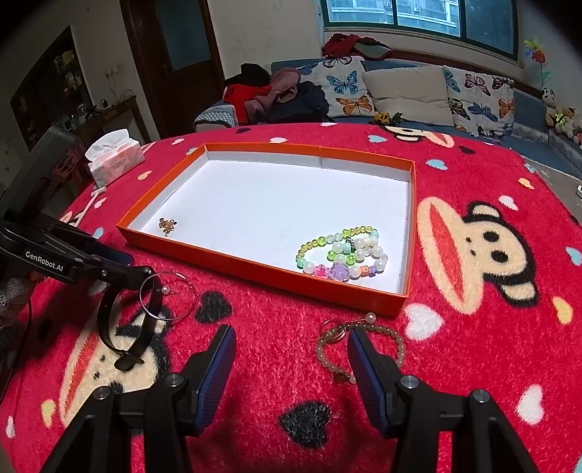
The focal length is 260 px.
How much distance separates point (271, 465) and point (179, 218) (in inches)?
10.40

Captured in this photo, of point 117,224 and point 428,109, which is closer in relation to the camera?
point 117,224

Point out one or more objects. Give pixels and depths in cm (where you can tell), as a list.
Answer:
- tissue pack (114, 158): 41.4 cm
- gold chain (167, 225)
- red monkey-print blanket (477, 308): 15.9 cm
- orange tray (248, 271): 19.6 cm
- black strap (122, 341): 17.2 cm
- beige bead bracelet (401, 347)

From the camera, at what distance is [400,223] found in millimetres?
235

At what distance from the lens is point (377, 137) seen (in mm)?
387

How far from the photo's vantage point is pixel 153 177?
39.7cm

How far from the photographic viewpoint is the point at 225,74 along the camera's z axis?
175.6 centimetres

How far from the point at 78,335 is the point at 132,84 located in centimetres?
267.7

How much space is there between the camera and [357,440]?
0.110 meters

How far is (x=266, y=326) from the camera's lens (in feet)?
0.583

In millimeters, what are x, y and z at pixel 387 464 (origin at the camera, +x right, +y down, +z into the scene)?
(56, 126, 94)

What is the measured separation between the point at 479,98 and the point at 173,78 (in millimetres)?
2590

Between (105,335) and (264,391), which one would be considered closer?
(264,391)

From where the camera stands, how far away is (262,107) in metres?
1.360

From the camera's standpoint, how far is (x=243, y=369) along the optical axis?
6.04 inches

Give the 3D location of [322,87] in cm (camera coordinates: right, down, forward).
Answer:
(20.4, -96.7, 145.4)

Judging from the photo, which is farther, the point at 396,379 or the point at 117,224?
the point at 117,224

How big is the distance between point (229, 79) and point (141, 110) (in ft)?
4.424
